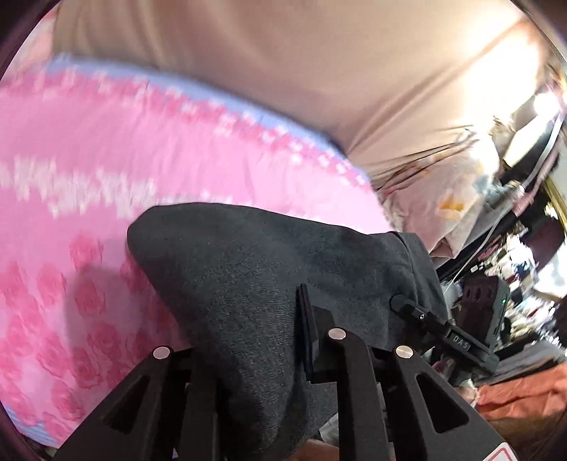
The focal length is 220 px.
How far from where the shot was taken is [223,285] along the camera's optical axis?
0.097 metres

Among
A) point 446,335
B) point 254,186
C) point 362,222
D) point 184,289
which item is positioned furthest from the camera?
point 362,222

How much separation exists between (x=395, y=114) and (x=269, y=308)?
0.689 m

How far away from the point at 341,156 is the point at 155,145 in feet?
1.980

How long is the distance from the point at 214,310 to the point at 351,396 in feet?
0.207

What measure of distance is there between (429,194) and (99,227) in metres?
0.852

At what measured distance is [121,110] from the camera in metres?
0.231

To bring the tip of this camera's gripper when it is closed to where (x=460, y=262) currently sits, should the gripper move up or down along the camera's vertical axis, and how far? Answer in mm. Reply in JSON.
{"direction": "down", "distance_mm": 70}

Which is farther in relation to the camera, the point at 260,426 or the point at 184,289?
the point at 184,289

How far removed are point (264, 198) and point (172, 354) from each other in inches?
11.31

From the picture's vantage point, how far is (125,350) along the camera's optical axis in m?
0.120

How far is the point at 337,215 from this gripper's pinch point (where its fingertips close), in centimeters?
36.0

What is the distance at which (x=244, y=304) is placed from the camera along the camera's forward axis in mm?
93

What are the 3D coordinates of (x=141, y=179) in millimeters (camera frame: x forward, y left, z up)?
(210, 166, 70)

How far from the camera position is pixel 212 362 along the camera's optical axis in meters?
0.068

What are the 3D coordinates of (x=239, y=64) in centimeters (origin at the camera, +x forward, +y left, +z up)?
(36.5, 9.8, 38.6)

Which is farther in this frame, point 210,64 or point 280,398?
point 210,64

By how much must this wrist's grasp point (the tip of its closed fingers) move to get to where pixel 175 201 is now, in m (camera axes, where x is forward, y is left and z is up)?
(0.096, 0.124, 0.078)

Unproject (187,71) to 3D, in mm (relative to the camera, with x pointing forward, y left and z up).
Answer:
(370, 231, 399)

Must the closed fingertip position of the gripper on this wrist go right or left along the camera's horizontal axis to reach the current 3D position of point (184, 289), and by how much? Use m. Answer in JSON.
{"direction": "left", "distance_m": 0.047}

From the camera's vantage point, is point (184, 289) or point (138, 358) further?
point (138, 358)

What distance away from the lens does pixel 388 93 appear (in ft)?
1.532

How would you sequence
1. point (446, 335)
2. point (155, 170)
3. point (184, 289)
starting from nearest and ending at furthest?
point (184, 289) < point (446, 335) < point (155, 170)

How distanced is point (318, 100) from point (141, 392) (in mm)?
628

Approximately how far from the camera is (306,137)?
595 mm

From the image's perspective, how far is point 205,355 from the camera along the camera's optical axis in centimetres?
7.0

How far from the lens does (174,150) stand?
10.50 inches
